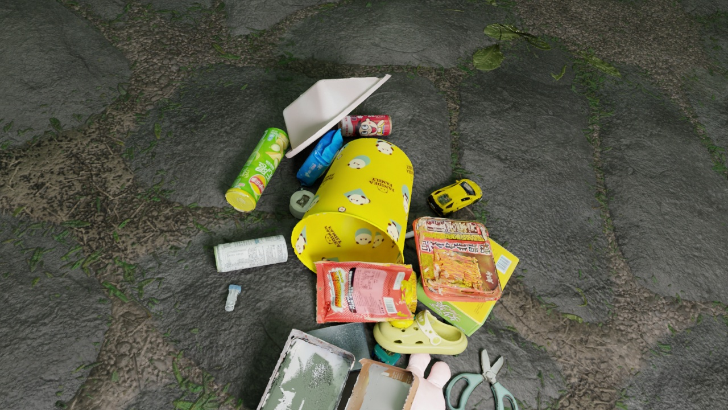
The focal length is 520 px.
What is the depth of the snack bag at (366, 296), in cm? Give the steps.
Endpoints: (316, 297), (416, 296)
Physical size ≈ 19.7 cm
Size in pixels = √((416 - 316)² + (297 - 296)²) = 100 px
Distance from the camera = focal length · physical size / size in pixels = 520 · 19.7 / 100 = 102.4 cm
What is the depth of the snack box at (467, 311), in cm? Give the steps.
Endpoints: (494, 241), (440, 316)
Physical size ≈ 20.1 cm
Size in pixels = √((494 - 440)² + (316 - 241)²) = 92 px
Distance from the camera = focal length · physical size / size in pixels = 520 · 20.1 / 92 = 113.6 cm
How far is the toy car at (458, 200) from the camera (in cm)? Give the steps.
Endpoints: (431, 208), (479, 186)
Physical size ≈ 13.0 cm
Size in pixels = √((479 - 431)² + (208 - 186)²) = 53 px
Distance from the camera = focal length · physical size / size in pixels = 520 · 13.0 / 53 = 127.5 cm
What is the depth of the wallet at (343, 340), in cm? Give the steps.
Endpoints: (306, 332), (366, 332)
Physical size ≈ 11.6 cm
Size in pixels = 366 - 306 = 60 px
Distance from the camera = focal length · physical size / size in pixels = 520 · 11.6 / 60 = 100.5 cm
